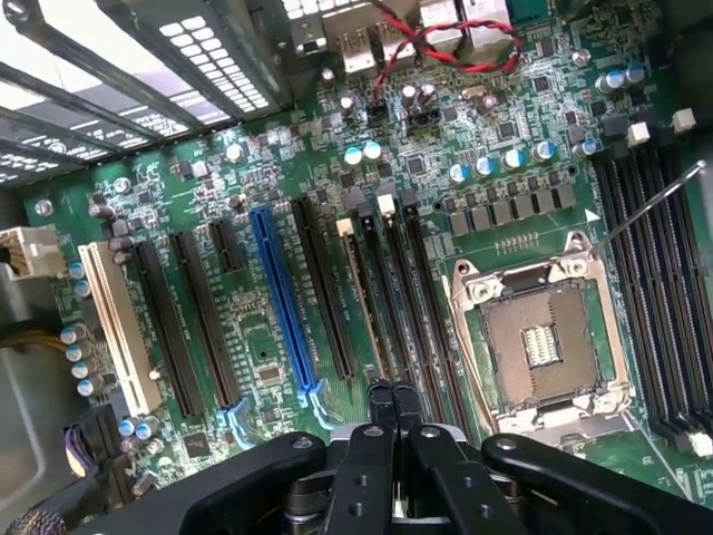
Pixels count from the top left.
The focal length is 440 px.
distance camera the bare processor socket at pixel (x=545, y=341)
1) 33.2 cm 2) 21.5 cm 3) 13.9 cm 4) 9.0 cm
2)
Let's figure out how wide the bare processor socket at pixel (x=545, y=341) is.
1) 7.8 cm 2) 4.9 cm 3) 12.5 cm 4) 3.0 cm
1)
